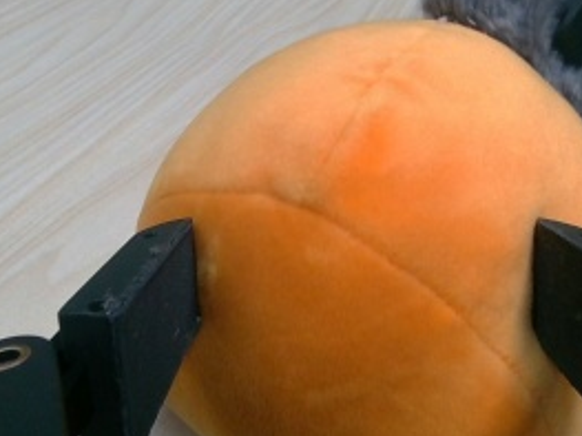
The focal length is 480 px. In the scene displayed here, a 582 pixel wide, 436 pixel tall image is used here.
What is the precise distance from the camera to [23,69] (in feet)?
0.89

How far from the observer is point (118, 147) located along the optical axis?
0.756 feet

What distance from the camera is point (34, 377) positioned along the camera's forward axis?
60mm

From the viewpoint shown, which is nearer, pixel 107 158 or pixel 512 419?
pixel 512 419

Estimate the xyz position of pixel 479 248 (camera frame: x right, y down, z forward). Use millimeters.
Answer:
(34, 6, 84)

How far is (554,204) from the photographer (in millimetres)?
91

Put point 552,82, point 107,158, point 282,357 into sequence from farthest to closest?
point 107,158 → point 552,82 → point 282,357

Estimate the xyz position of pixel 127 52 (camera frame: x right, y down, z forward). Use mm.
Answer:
(-94, -96, 283)

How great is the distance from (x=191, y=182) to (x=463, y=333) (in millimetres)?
61

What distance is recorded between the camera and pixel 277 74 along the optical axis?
0.335ft

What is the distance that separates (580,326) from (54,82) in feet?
0.89

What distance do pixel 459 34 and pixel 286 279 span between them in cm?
6.5

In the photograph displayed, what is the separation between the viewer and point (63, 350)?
0.218 ft

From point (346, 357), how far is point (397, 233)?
0.078 feet

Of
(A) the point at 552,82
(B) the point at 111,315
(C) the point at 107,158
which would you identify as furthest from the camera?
(C) the point at 107,158

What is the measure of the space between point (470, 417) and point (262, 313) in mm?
41

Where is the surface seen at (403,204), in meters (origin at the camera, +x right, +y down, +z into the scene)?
(0.020, -0.002, 0.083)

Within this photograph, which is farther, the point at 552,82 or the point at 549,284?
the point at 552,82

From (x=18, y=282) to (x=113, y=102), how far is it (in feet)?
0.36

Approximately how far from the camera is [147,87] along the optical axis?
26.1 cm

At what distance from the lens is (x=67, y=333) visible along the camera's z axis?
6.6 cm

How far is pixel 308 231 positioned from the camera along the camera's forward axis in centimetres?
8.6

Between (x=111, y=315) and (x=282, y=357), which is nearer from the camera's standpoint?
(x=111, y=315)
